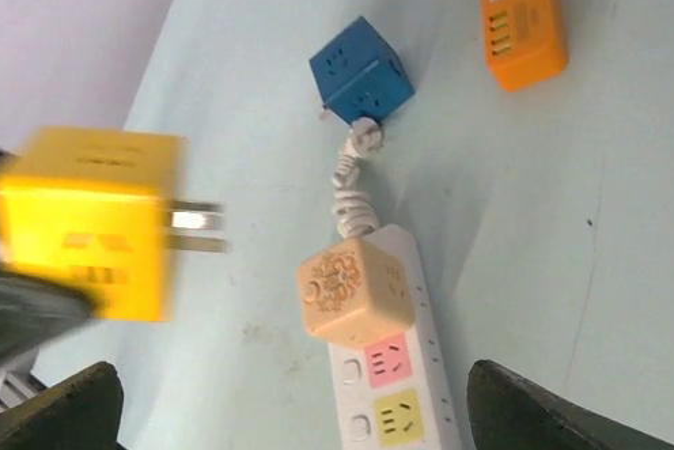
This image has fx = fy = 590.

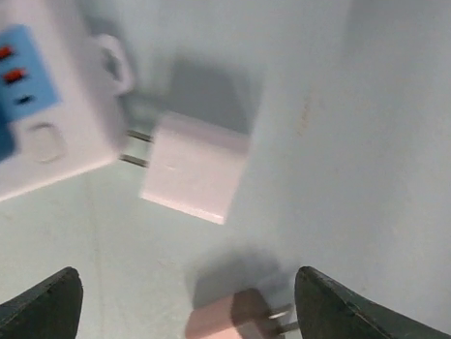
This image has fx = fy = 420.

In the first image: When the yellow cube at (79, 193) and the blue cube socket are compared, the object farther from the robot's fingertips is the blue cube socket.
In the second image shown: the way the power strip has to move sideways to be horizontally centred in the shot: right.
